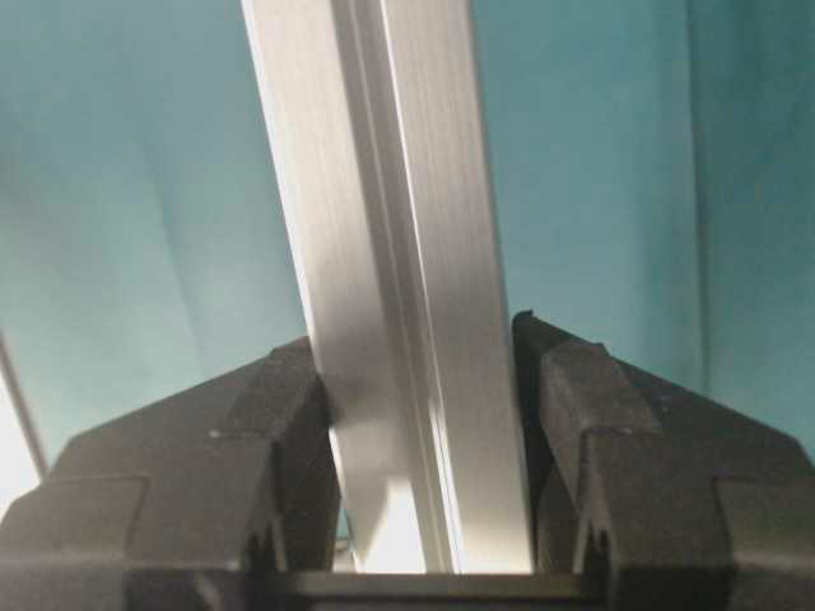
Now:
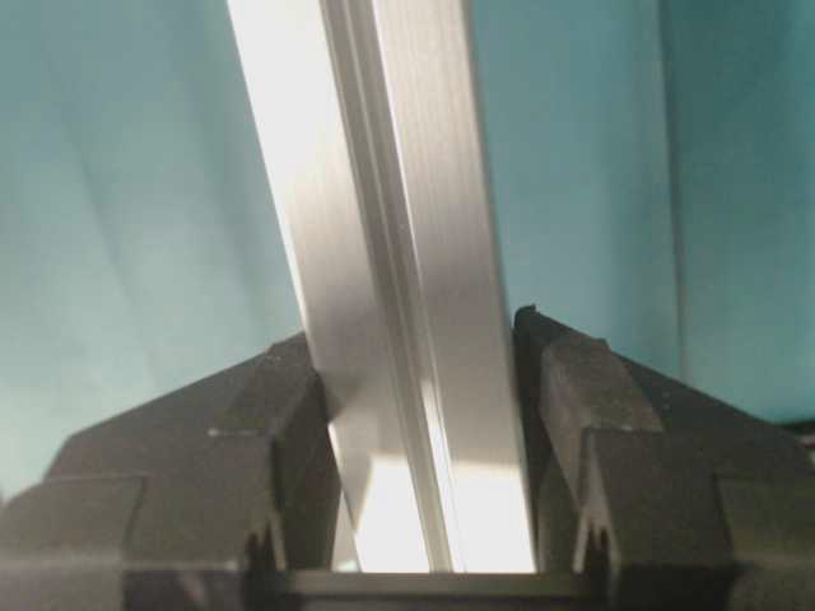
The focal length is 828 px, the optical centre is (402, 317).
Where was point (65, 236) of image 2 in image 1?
[142, 264]
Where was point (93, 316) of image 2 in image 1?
[161, 337]
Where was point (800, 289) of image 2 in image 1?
out of view
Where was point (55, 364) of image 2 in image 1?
[123, 381]
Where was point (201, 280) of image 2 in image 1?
[259, 309]
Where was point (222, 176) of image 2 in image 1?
hidden
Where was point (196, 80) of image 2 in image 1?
hidden
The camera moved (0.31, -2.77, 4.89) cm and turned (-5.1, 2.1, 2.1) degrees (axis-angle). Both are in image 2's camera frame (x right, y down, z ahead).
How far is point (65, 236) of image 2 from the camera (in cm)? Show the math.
Same point in image 1: (142, 264)
Lens distortion: small
Corrected for the turn = (142, 264) rotated by (5.1, -2.1, -2.1) degrees = (102, 199)
Parallax in x = 102 - 65 = 37 px
Pixels from centre = 102 - 402 = -300 px
Depth = (focal length · move right - pixels from centre · move ahead) / parallax = (828 · 0.31 - (-300) · 4.89) / 37 = (256.68 - (-1467)) / 37 = 1723.68 / 37 = 46.6 cm
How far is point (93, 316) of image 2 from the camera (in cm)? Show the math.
Same point in image 1: (161, 337)
Lens distortion: small
Corrected for the turn = (161, 337) rotated by (5.1, -2.1, -2.1) degrees = (127, 273)
Parallax in y = 273 - 316 = -43 px
Pixels from centre = 273 - 317 = -44 px
Depth = (focal length · move down - pixels from centre · move ahead) / parallax = (828 · (-2.77) - (-44) · 4.89) / (-43) = (-2293.56 - (-215.16)) / (-43) = -2078.4 / (-43) = 48.3 cm
